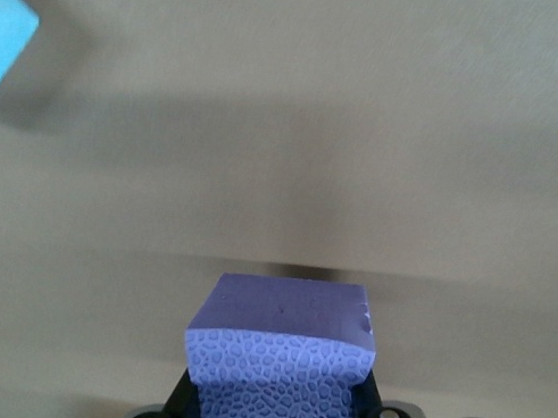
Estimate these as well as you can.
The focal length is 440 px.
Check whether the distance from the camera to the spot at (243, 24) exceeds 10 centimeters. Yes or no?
Yes
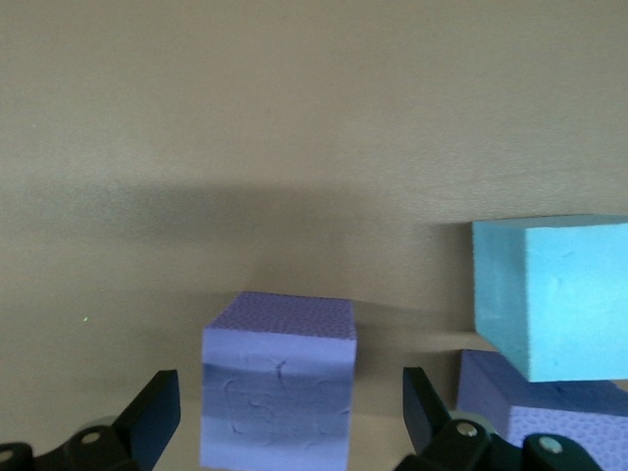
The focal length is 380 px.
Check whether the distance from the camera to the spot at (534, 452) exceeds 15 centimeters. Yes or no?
No
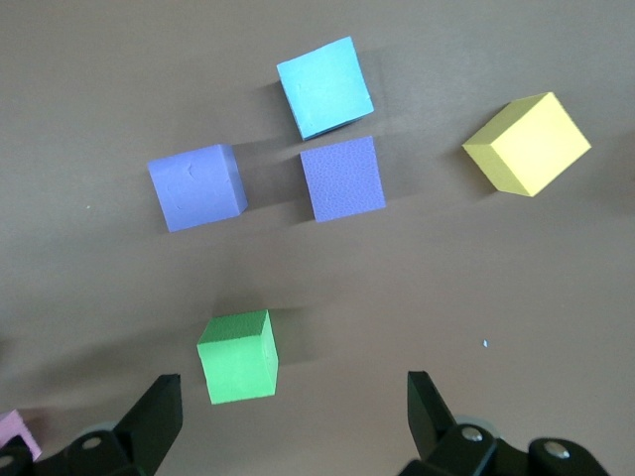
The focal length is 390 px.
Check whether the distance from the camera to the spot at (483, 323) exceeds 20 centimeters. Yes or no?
Yes
